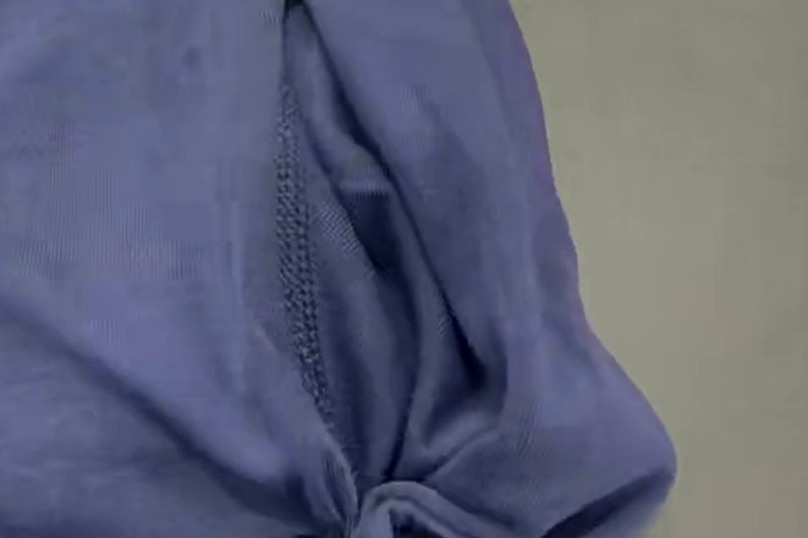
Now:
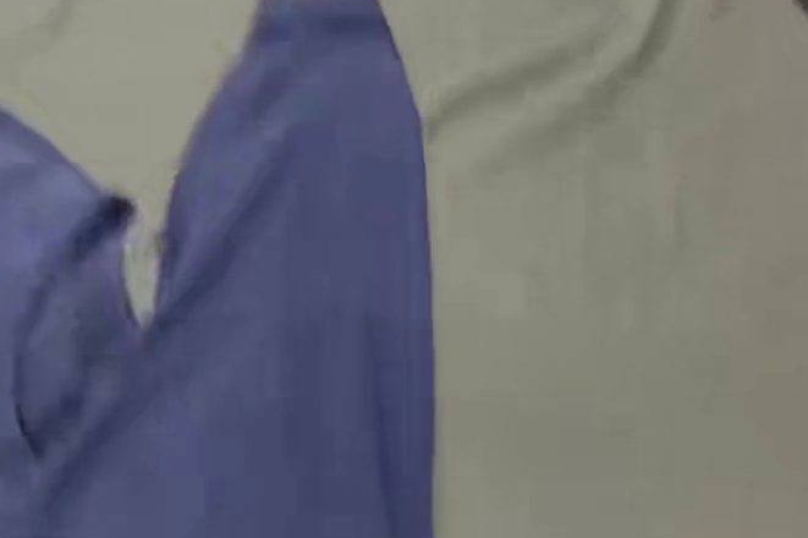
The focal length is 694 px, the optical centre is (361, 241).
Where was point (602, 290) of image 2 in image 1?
out of view
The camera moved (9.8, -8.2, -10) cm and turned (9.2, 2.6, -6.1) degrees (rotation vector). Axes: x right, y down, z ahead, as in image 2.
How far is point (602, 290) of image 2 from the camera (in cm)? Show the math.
Same point in image 1: out of view, so can't triangulate
Estimated depth ≈ 33.3 cm
